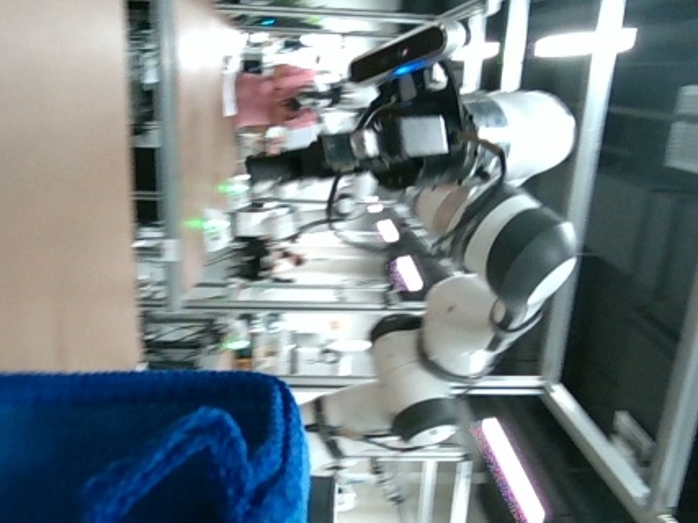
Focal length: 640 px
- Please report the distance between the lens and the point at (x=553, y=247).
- 57.7 centimetres
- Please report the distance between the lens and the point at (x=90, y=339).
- 129.1 centimetres
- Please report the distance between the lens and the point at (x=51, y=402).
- 19.9 centimetres
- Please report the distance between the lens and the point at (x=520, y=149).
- 61.4 centimetres
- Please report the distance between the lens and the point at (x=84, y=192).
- 124.5 centimetres
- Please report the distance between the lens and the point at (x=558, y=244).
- 57.8 centimetres
